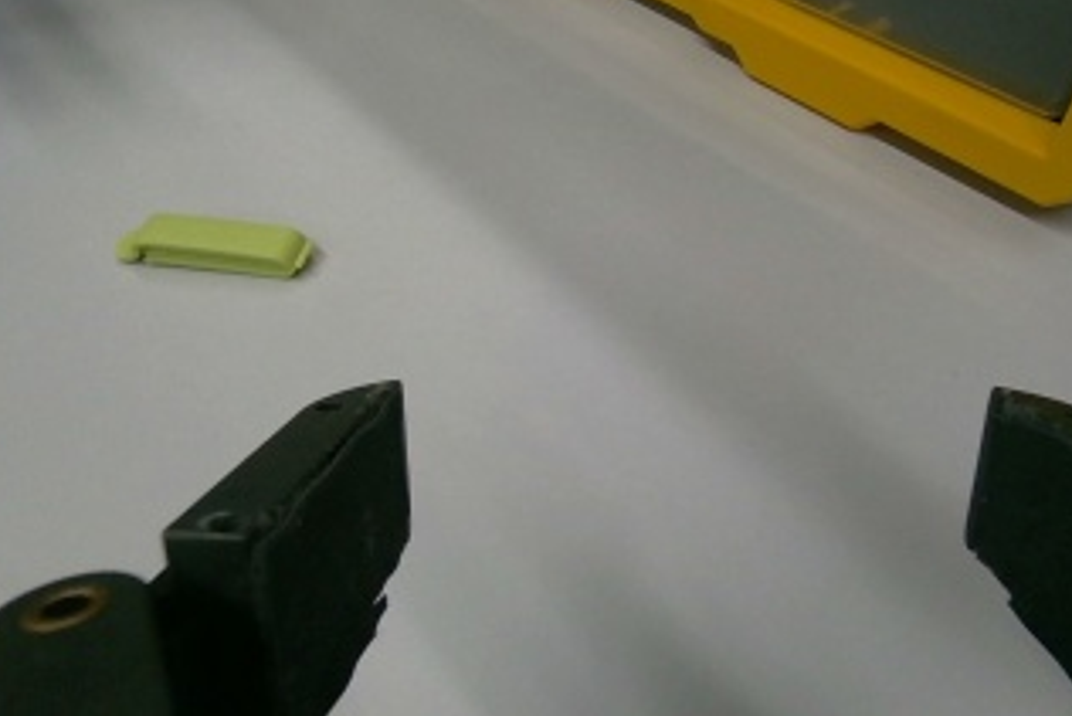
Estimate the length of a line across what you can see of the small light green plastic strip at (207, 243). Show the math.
Physical size ≈ 5.9 cm
Opposite edges: (128, 235), (307, 254)
Apparent size = √((307 − 128)² + (254 − 235)²) = 180 px
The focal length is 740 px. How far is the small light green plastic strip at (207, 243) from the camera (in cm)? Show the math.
Depth = focal length × physical size / apparent size = 740 × 5.9 / 180 = 24.3 cm
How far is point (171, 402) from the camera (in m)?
0.20
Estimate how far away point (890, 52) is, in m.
0.24
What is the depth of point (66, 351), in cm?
22.0
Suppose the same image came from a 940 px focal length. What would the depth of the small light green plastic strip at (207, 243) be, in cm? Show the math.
Depth = focal length × physical size / apparent size = 940 × 5.9 / 180 = 30.8 cm
